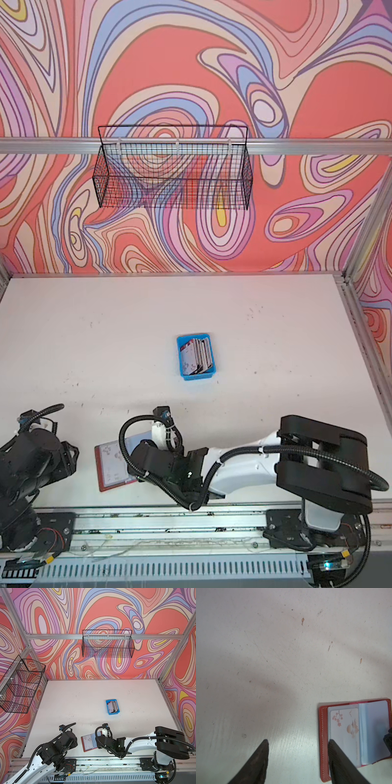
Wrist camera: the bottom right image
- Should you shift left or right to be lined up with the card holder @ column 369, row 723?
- right
